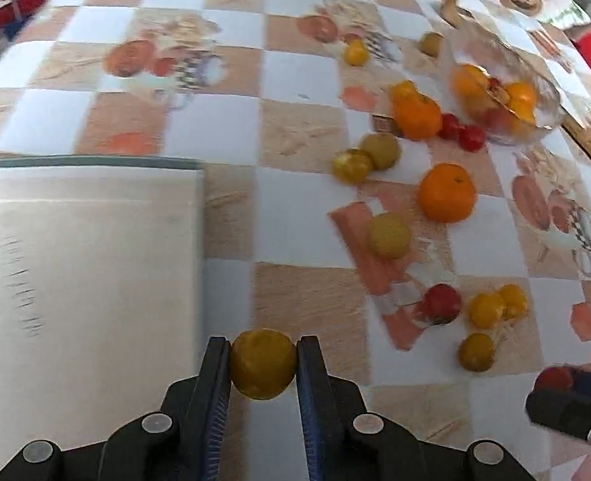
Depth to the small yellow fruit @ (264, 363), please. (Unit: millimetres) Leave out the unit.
111
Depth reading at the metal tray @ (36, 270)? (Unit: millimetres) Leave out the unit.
179
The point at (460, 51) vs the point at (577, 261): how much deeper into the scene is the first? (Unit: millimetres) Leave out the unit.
59
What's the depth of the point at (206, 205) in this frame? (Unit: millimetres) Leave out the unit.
225
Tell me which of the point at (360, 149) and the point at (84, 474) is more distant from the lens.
point at (360, 149)
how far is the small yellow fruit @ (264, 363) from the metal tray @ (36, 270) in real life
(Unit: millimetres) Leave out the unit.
149
